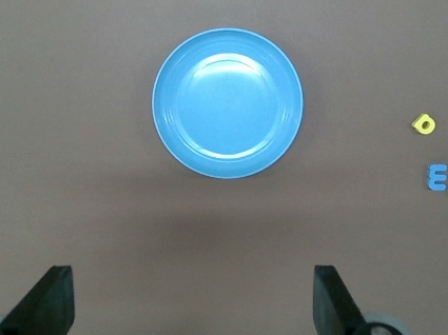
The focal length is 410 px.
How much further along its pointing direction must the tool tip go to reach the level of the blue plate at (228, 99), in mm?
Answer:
397
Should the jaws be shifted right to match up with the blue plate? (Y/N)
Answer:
Y
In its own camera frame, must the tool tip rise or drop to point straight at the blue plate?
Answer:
up
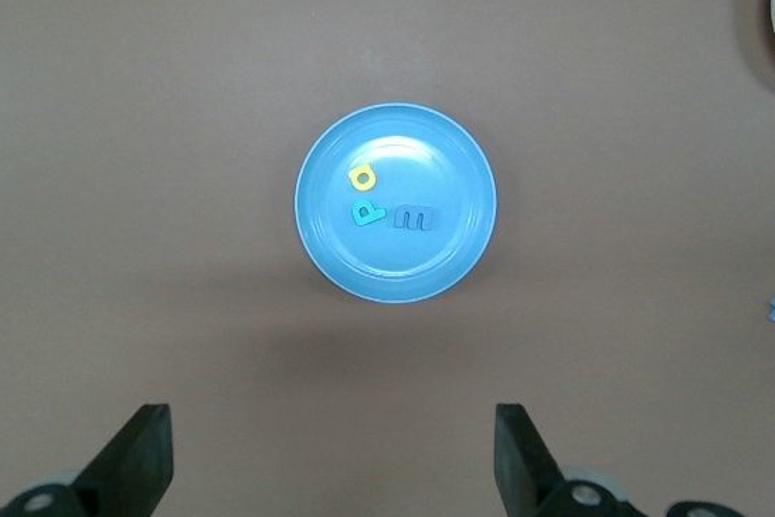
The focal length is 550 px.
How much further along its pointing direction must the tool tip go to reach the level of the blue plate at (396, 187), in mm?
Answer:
400
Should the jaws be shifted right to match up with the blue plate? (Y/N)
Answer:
Y
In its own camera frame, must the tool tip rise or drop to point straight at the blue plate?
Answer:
up
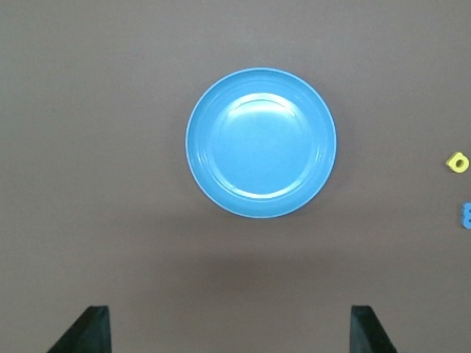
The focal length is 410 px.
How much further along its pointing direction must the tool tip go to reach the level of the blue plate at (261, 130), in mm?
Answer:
397
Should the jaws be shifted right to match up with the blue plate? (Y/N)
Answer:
Y
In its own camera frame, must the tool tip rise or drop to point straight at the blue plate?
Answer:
up
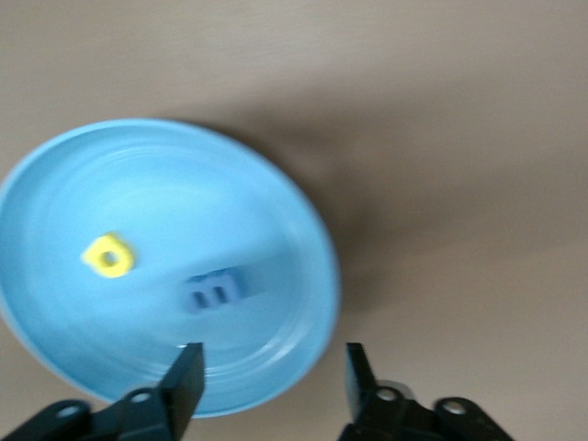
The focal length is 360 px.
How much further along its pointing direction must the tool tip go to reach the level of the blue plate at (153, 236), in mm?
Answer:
54
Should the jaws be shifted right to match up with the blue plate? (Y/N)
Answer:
N
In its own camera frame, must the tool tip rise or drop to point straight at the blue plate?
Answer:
up
